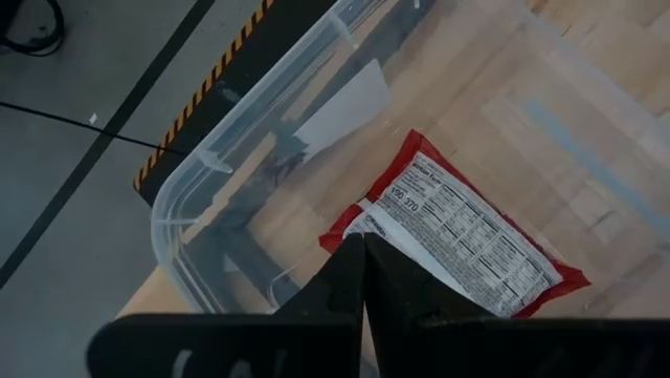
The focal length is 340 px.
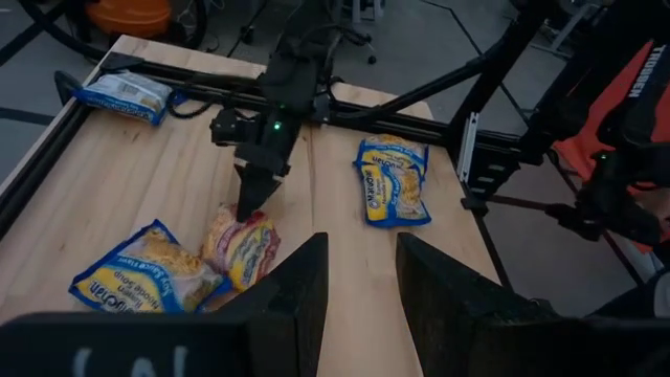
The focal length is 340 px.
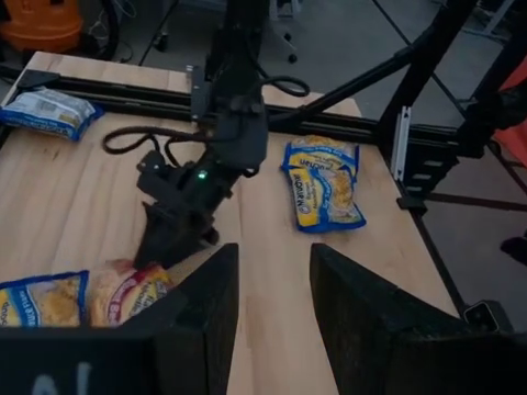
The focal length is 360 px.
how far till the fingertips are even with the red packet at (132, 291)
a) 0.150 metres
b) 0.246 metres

b)

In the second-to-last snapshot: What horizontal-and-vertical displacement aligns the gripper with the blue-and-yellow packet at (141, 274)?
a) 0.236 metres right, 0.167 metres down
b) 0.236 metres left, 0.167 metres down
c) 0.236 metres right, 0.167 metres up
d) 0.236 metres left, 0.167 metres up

b)

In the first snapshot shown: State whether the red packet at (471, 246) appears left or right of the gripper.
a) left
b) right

b)

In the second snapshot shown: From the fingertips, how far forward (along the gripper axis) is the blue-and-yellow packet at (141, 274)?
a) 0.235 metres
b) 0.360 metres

a)

